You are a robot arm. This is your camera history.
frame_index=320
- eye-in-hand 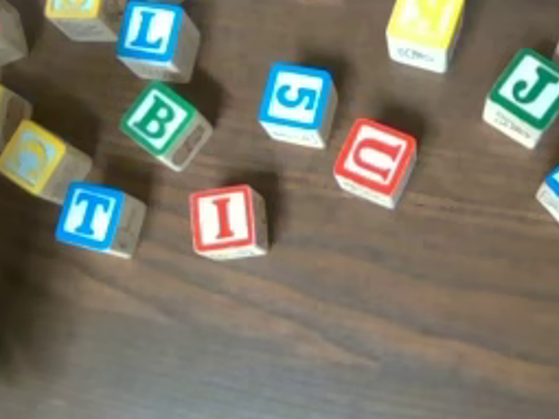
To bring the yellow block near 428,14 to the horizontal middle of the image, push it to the left.
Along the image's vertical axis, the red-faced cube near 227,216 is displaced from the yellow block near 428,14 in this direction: down.
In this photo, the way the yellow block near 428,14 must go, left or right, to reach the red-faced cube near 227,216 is left.
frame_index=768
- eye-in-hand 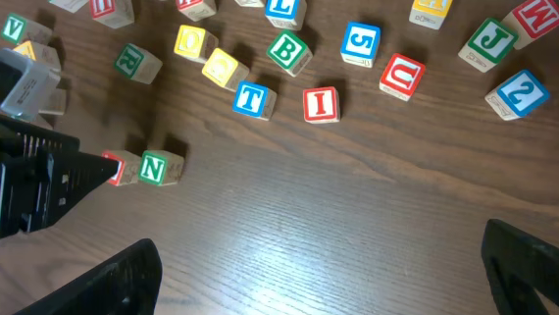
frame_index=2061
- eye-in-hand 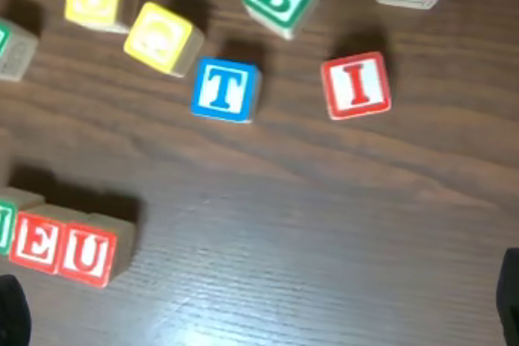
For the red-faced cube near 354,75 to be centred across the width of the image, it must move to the left.
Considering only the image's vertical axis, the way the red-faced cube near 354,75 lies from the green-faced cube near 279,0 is down.
